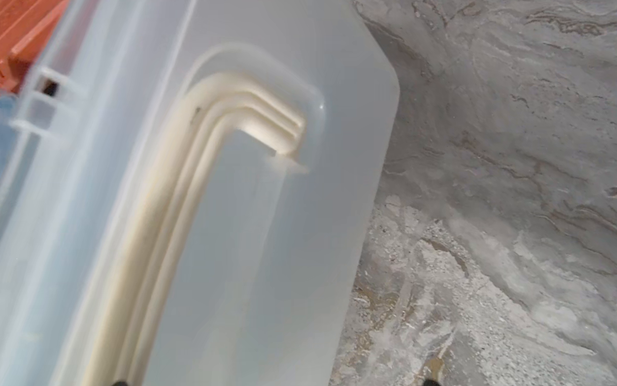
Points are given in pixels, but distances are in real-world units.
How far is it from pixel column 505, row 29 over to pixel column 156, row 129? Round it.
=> ~32 centimetres
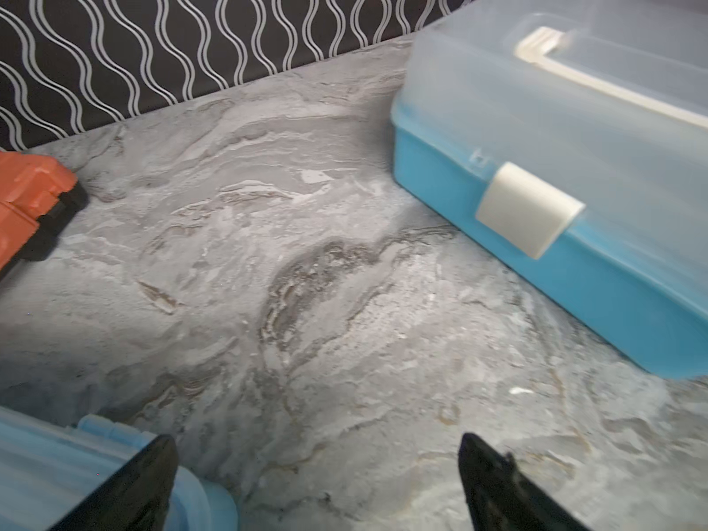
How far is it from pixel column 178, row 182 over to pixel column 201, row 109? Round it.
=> ~13 centimetres
